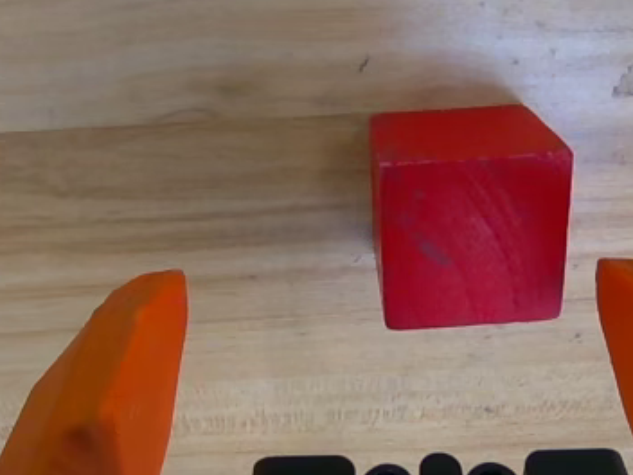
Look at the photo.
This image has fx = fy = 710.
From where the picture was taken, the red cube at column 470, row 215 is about six inches away.
